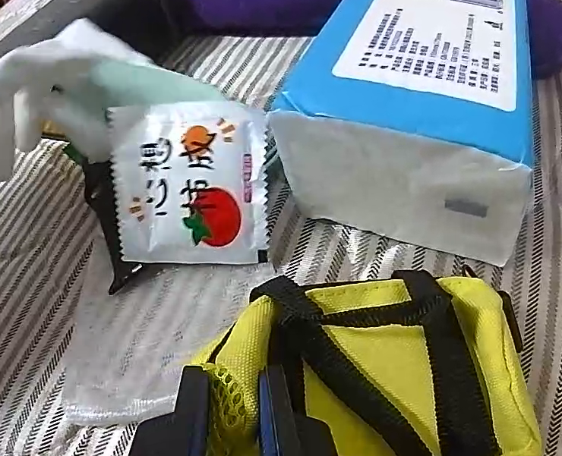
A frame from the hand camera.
depth reading for the point at (129, 189) (millimetres): 179
depth reading for the point at (22, 378) (millimetres): 169
depth reading for the point at (441, 240) (millimetres): 169
